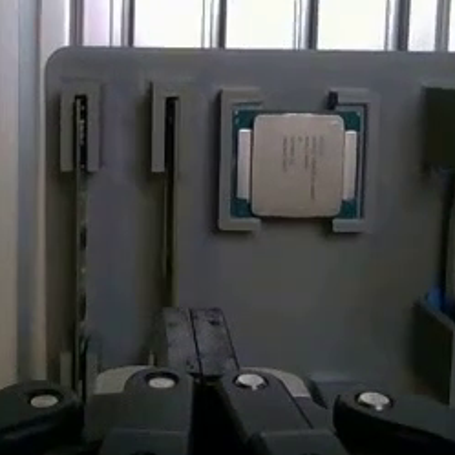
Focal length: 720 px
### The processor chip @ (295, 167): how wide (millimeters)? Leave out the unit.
37

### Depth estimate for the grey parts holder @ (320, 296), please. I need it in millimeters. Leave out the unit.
312

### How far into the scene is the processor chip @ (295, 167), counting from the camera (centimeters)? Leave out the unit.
29.3

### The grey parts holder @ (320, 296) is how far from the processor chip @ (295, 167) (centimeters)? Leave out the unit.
6.2

